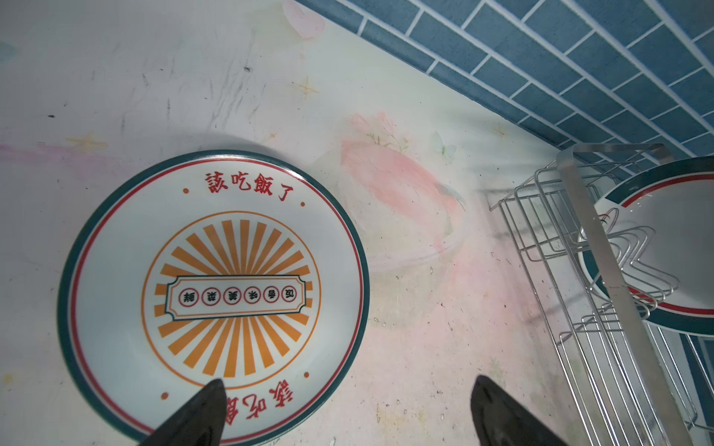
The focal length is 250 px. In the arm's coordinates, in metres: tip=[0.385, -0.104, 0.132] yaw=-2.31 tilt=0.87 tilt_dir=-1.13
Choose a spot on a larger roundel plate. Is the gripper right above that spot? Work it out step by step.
Larger roundel plate: at (216, 282)
Going straight down, the gripper lands at: (290, 364)
Gap right in the image: about -0.053 m
Gap up in the image: about 0.049 m
Image right, in the arm's axes = (cos(yaw), sin(yaw)) = (cos(-2.31), sin(-2.31)) = (-0.674, -0.739)
Image up, in the arm's axes = (-sin(yaw), cos(yaw)) = (0.739, -0.674)
Move = gap right * image right + gap up * image up = -0.053 * (-0.674, -0.739) + 0.049 * (0.739, -0.674) = (0.072, 0.006) m
New position = tip + move = (0.385, -0.104) + (0.072, 0.006) = (0.457, -0.098) m
Distance to move = sqrt(0.072^2 + 0.006^2) = 0.072 m
Lined up (within 0.02 m)? 0.072 >= 0.02, so no
